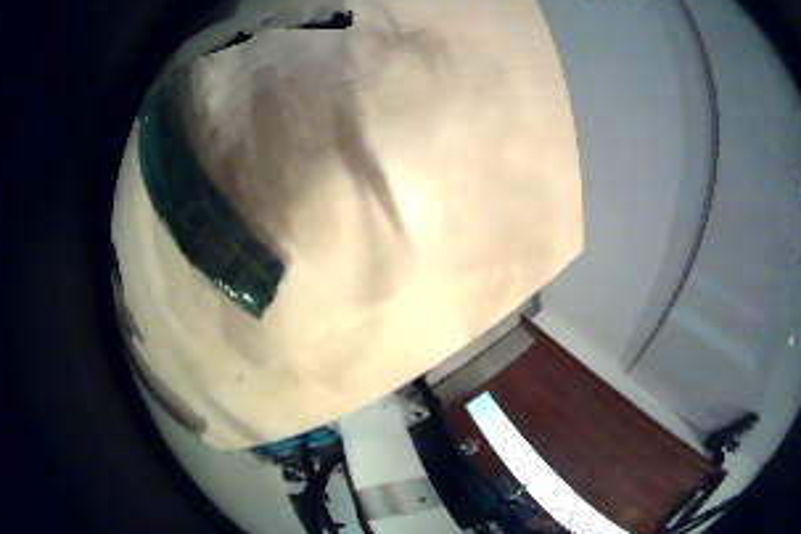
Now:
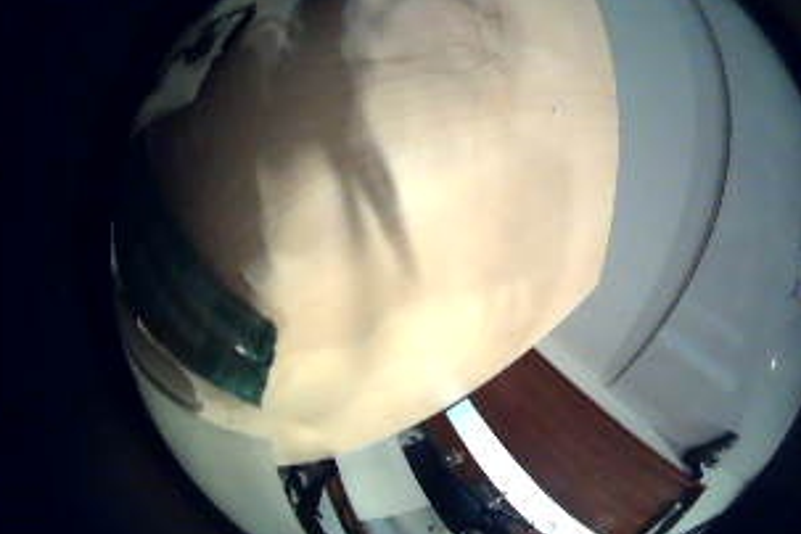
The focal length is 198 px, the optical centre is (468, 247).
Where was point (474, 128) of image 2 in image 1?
[412, 110]
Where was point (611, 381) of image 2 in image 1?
[630, 367]
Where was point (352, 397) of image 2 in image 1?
[342, 335]
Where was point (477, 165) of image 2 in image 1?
[417, 134]
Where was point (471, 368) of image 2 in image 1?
[450, 318]
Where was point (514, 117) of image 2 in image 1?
[444, 98]
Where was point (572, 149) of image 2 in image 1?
[509, 115]
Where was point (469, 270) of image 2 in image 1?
[425, 215]
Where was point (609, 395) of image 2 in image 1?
[629, 381]
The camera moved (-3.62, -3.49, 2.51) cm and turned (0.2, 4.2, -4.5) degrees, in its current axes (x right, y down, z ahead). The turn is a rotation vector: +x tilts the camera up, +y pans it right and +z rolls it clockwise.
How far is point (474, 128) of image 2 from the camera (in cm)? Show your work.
Match in image 1: (412, 110)
Lens distortion: too large to triangulate
Estimated depth ≈ 7.2 cm
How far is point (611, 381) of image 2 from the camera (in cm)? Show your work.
Match in image 1: (630, 367)
Lens distortion: too large to triangulate
Estimated depth ≈ 85.8 cm
